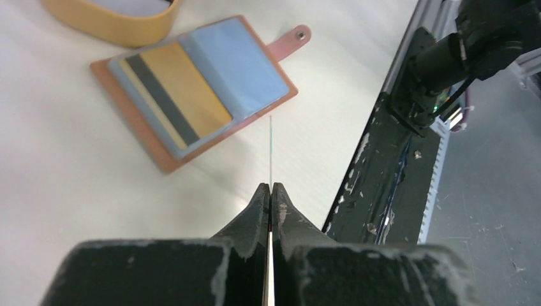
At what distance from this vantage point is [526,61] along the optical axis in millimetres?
587

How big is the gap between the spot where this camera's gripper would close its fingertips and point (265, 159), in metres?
0.110

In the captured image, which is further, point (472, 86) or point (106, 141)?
point (472, 86)

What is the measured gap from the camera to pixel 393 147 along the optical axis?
0.342m

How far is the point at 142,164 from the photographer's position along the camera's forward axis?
8.28 inches

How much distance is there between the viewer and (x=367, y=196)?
0.302 metres

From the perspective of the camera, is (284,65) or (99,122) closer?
(99,122)

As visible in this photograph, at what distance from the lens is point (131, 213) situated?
0.651 ft

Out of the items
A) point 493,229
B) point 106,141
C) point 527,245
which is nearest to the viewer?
point 106,141

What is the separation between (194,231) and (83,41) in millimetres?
173

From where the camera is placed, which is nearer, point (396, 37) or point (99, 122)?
point (99, 122)

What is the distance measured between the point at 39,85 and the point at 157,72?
0.080m

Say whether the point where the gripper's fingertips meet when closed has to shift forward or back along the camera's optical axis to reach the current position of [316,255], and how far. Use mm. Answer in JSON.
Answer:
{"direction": "back", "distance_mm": 117}

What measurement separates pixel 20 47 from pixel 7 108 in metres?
0.047

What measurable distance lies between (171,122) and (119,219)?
0.080m

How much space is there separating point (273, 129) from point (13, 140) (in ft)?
0.638

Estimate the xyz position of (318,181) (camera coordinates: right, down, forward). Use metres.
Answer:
(0.043, 0.028, 0.279)

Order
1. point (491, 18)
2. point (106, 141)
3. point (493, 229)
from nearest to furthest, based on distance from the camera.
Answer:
point (106, 141) → point (491, 18) → point (493, 229)

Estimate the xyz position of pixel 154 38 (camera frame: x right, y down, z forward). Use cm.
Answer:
(-10.0, -9.6, 22.8)

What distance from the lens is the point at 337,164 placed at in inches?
11.67

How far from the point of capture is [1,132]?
0.178m

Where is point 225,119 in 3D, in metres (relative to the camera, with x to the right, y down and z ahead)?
(-0.043, -0.030, 0.240)

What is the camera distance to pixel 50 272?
0.170 metres

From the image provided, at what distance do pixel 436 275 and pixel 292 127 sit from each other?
0.837 ft

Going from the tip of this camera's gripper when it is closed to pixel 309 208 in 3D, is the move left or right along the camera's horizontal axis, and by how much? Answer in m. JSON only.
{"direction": "right", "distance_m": 0.035}

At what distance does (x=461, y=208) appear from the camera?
368mm

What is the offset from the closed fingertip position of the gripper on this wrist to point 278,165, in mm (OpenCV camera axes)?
(5, -8, 114)
